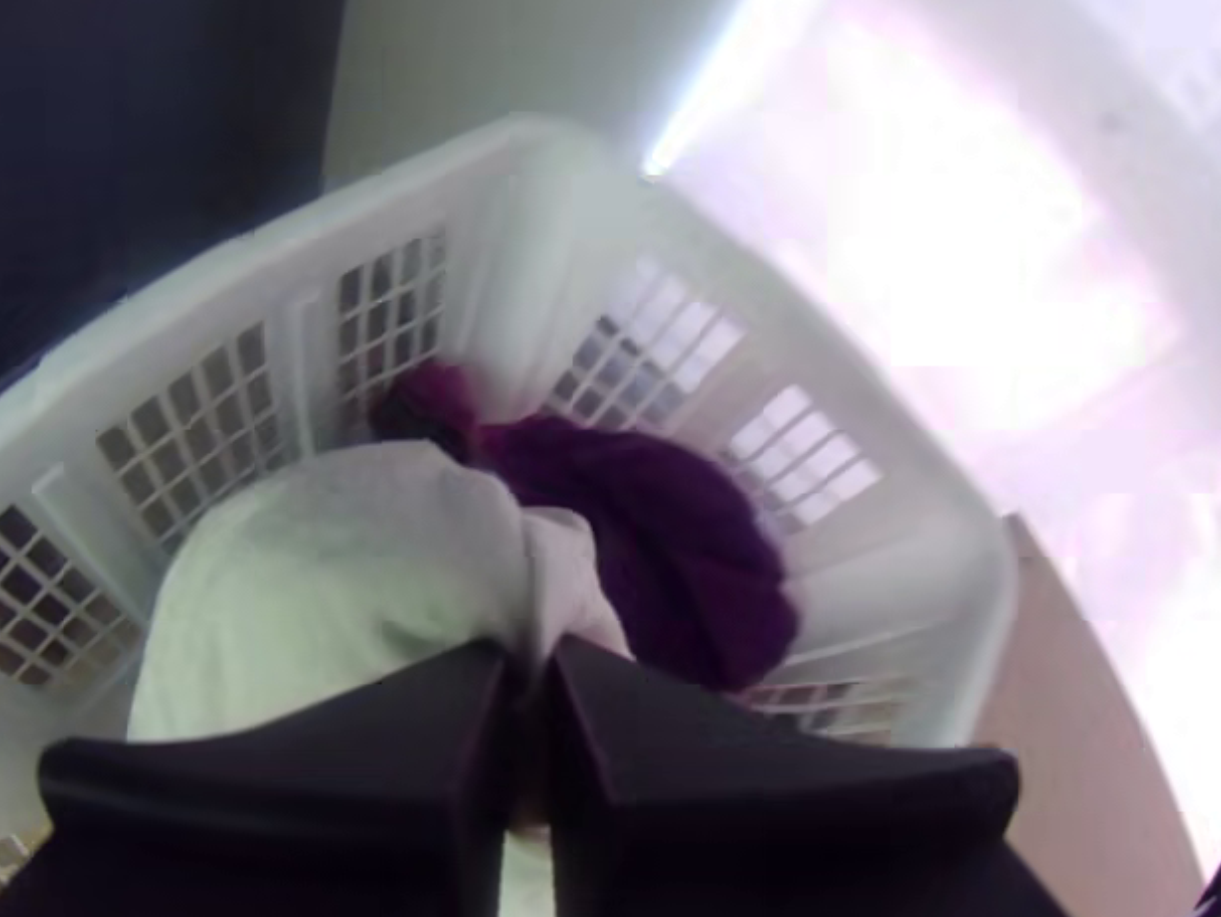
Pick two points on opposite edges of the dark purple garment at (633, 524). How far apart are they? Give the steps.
Real span ≈ 30.4 cm
Endpoints: (448, 366), (784, 653)
Apparent span = √((784 - 448)² + (653 - 366)²) = 442 px
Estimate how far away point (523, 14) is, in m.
0.64
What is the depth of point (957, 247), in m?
0.48
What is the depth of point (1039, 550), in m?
0.37
